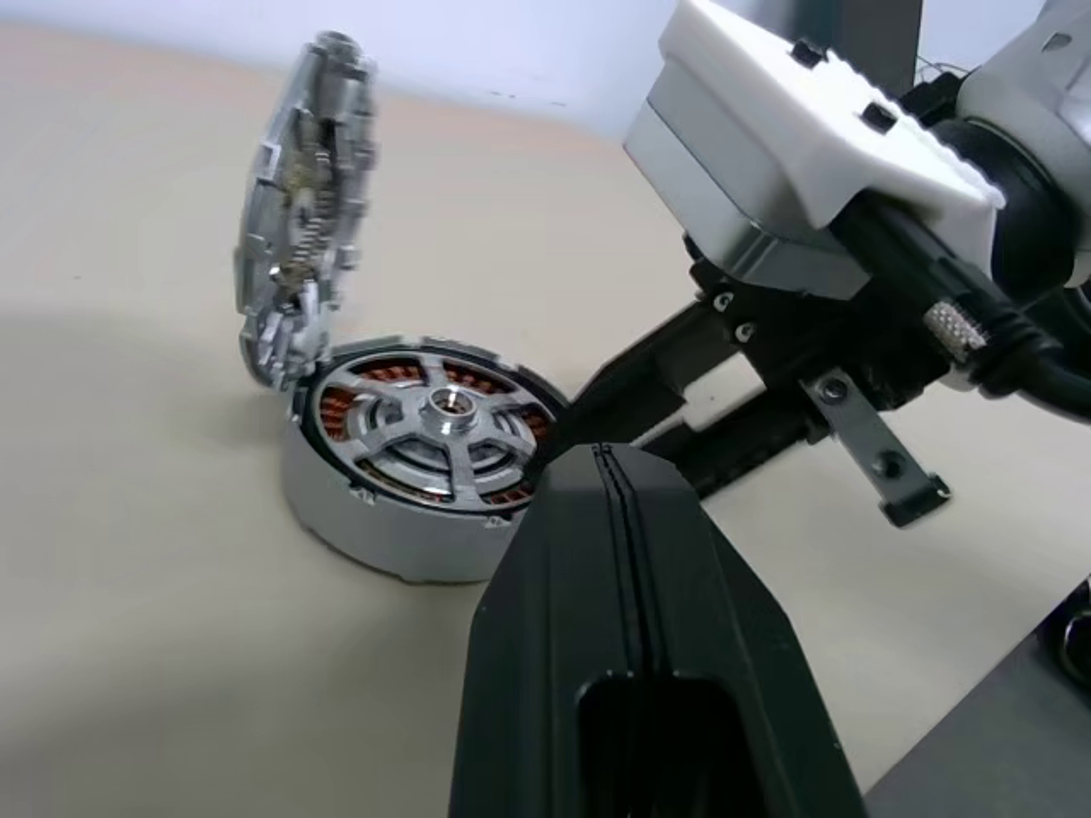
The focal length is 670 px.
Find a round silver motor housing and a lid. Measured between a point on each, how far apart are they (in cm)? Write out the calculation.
Round silver motor housing: at (384, 503), depth ≈ 17.0 cm
Lid: at (316, 152), depth ≈ 15.8 cm
Difference across the image ≈ 8.6 cm
Depth difference = 17.0 - 15.8 = 1.2 cm
Straight-line distance = √(difference across the image² + depth difference²) = √(8.6² + 1.2²) = 8.7 cm
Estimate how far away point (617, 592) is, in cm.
6.3
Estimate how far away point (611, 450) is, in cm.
9.1
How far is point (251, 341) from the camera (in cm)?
18.4
